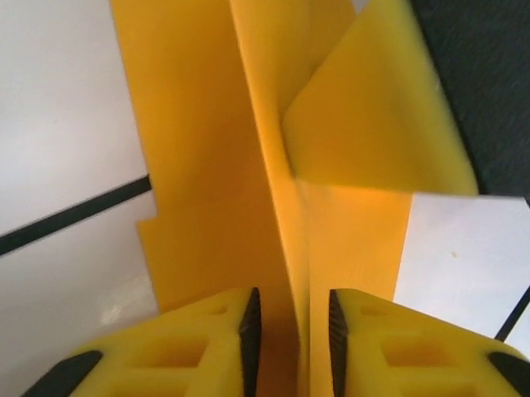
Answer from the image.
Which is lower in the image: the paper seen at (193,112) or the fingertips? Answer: The fingertips.
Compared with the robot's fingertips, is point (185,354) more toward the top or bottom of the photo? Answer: Bottom.
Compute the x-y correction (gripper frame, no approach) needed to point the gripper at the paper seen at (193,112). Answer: 1.1 inches left, then 1.3 inches up.
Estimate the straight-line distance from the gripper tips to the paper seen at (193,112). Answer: About 2.2 inches.
